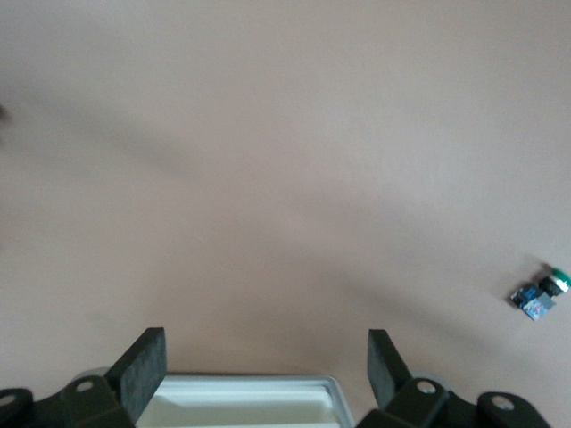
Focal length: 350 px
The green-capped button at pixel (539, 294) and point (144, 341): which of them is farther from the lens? the green-capped button at pixel (539, 294)
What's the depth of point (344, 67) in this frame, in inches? 15.0 in
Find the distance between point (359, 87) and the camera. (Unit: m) 0.391 m
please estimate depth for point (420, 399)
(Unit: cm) 9.9 cm
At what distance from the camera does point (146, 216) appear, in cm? 41.1 cm
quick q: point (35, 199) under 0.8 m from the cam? yep
